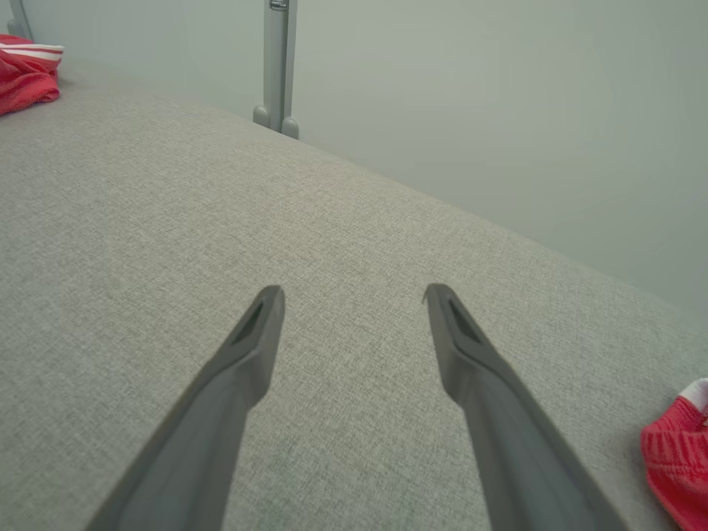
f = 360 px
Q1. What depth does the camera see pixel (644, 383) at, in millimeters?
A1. About 215 millimeters from the camera.

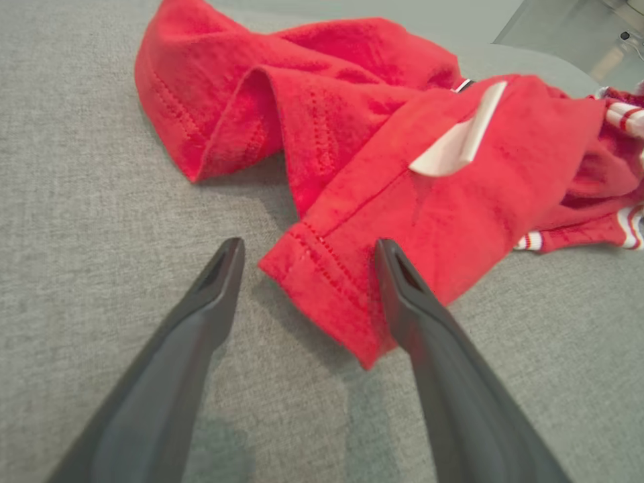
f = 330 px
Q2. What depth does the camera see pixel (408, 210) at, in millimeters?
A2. About 109 millimeters from the camera.

